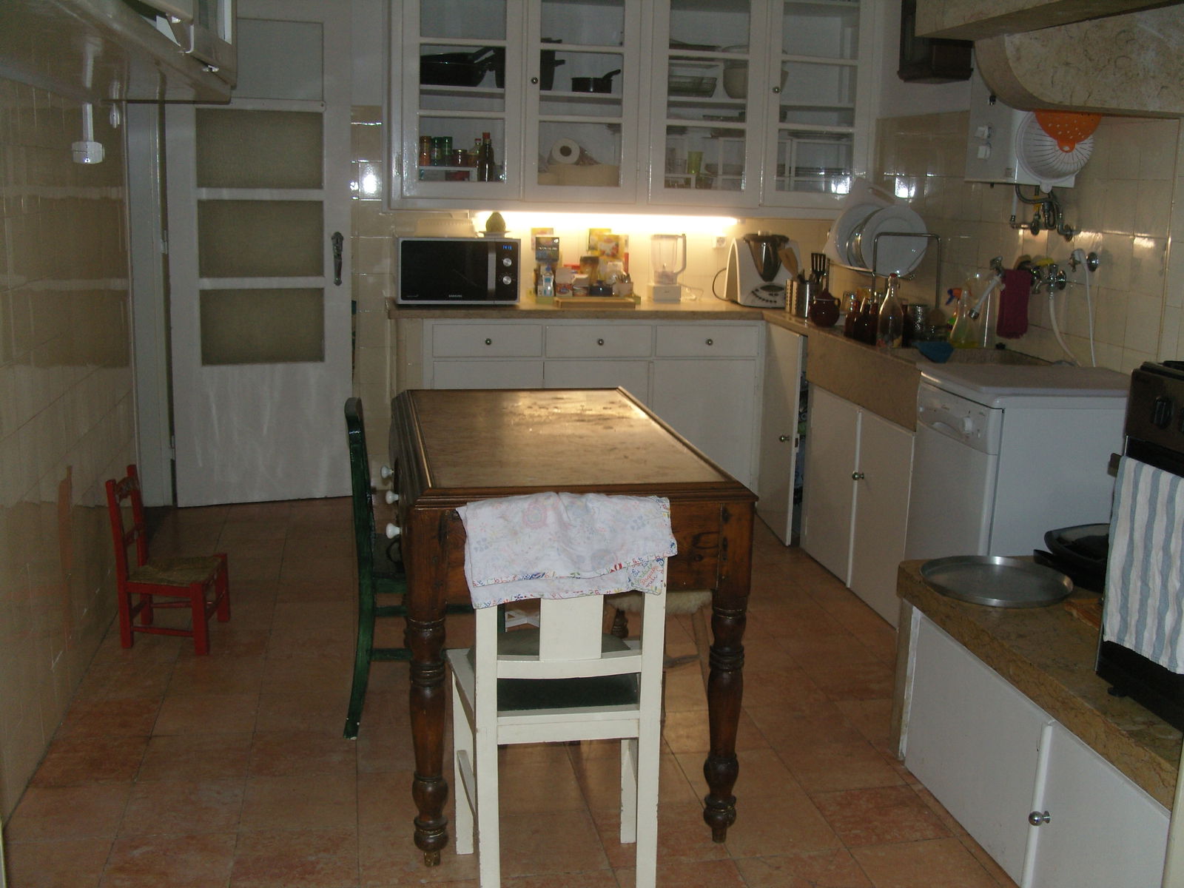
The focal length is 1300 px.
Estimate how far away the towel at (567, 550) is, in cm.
209.9
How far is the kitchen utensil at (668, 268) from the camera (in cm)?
559.9
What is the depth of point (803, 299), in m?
5.106
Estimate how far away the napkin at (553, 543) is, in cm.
209.9
